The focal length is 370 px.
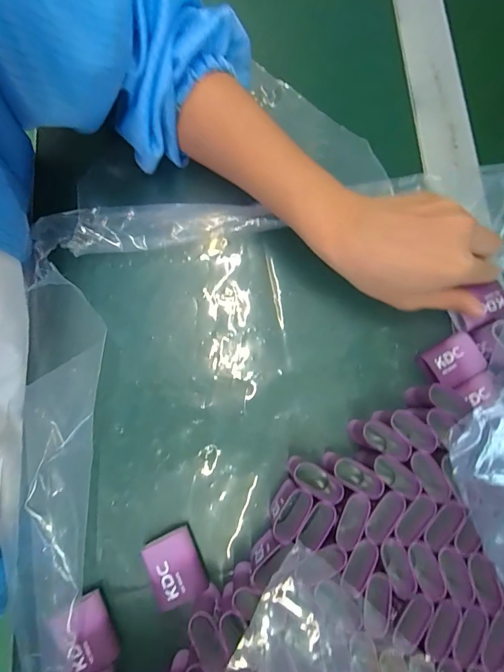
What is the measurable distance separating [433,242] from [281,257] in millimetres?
116

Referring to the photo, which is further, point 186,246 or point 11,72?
point 186,246

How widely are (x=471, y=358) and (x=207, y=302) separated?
0.21m

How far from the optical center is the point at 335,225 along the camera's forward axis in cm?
25.1

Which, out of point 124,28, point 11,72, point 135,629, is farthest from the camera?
point 135,629

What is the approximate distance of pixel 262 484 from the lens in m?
0.28

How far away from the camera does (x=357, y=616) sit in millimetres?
228

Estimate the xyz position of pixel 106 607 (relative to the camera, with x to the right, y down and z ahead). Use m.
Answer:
(-0.101, 0.189, 0.258)

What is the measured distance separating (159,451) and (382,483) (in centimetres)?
16.1

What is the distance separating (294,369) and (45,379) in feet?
0.59

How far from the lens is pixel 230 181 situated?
0.988 feet

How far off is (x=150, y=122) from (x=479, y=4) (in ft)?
1.40

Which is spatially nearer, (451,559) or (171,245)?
(451,559)

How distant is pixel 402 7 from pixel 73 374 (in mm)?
495

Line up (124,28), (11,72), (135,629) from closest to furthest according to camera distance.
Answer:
(11,72) < (124,28) < (135,629)

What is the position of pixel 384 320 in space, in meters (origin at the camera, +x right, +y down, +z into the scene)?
(0.109, -0.013, 0.306)

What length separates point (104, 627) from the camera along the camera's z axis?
0.25m

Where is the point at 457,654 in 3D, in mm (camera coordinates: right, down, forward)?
(124, 192, 224)

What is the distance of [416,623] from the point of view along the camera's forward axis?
226 mm

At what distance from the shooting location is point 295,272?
309 millimetres

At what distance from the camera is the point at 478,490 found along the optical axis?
0.24 m

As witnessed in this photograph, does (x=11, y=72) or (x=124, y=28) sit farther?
(x=124, y=28)

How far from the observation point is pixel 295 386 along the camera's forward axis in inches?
11.67
